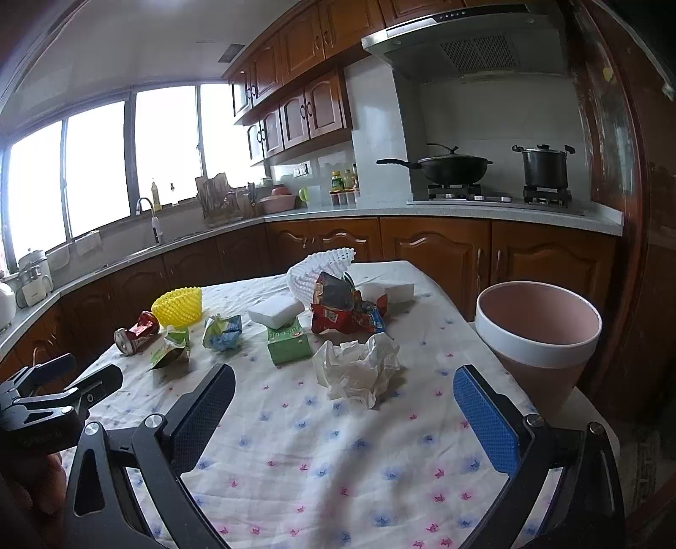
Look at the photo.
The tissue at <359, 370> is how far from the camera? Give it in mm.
214 mm.
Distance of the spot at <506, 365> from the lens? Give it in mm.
255 mm.
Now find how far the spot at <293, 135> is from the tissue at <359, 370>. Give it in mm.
1769 mm.
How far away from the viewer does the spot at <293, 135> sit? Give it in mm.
1533 mm.
